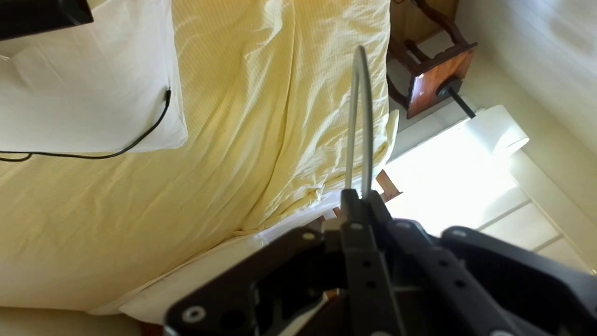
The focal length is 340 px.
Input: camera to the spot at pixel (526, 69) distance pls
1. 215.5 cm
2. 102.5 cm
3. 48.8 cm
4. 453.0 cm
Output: 1.
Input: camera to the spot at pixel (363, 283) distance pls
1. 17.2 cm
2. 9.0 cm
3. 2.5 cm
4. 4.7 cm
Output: 2.
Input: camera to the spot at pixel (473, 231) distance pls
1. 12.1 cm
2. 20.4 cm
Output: 1.
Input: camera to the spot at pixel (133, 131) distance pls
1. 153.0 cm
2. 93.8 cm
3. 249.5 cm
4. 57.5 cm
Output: 4.
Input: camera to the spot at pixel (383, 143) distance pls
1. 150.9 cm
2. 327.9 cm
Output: 1.
